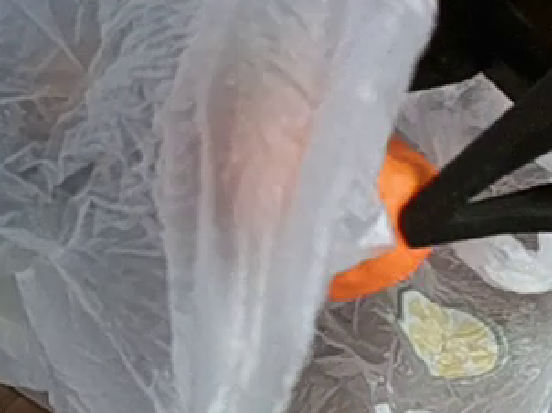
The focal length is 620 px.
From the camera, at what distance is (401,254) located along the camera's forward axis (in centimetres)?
19.7

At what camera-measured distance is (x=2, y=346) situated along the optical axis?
27.2 cm

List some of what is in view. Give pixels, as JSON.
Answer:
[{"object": "film", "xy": [121, 90]}]

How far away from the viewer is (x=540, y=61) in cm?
20.5

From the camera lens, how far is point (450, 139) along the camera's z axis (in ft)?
0.872

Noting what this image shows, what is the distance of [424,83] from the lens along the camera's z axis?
0.811 ft
